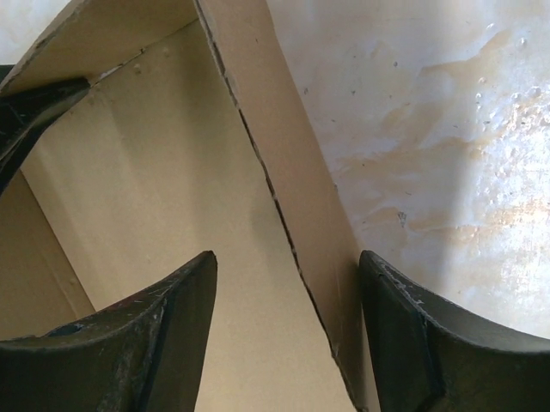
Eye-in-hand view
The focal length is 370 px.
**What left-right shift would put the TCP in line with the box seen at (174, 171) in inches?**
Left 2.2 in

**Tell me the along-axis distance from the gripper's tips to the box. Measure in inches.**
2.0 in

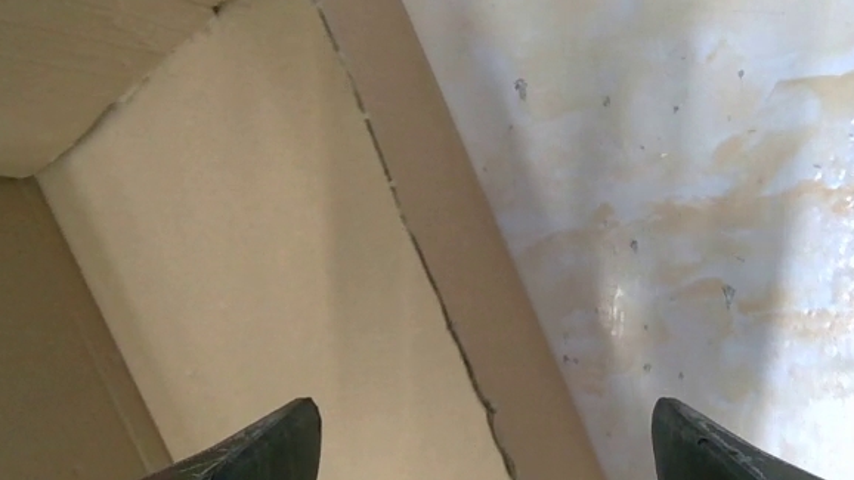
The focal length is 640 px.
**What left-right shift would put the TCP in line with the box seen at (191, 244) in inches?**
Left 4.5 in

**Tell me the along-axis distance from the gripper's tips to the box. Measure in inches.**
3.9 in

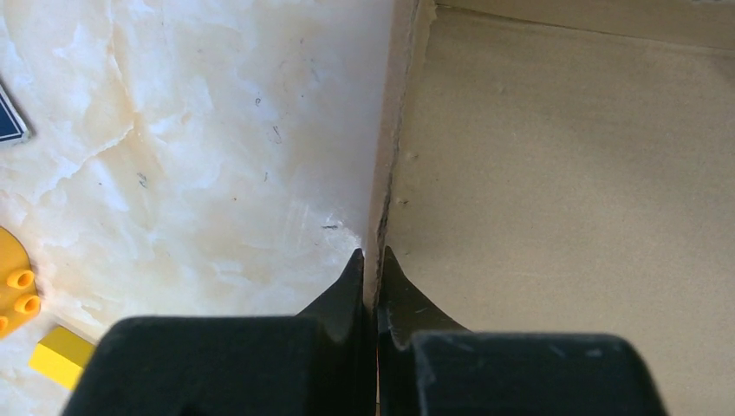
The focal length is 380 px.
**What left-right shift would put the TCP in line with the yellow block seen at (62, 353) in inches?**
Left 6.5 in

